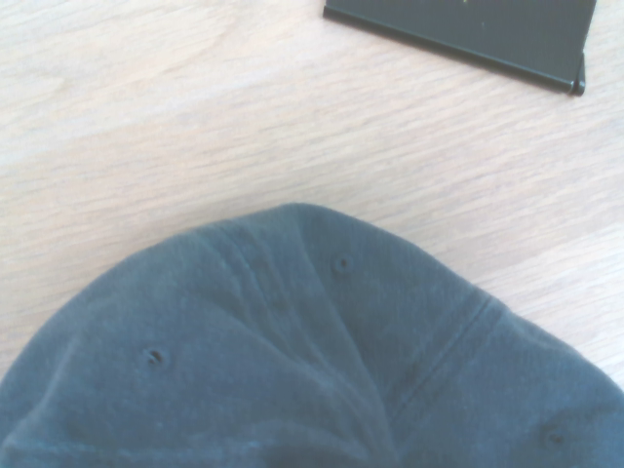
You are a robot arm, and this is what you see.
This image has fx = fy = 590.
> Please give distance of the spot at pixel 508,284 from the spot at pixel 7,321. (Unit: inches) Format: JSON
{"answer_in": 7.2}
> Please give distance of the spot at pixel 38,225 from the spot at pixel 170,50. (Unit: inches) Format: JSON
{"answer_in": 3.2}
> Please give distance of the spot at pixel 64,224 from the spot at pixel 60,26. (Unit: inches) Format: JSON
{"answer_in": 3.0}
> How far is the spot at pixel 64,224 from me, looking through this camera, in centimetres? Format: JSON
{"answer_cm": 21.9}
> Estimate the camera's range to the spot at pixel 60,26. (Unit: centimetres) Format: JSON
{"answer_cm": 22.9}
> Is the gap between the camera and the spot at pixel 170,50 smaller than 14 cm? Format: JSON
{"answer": false}
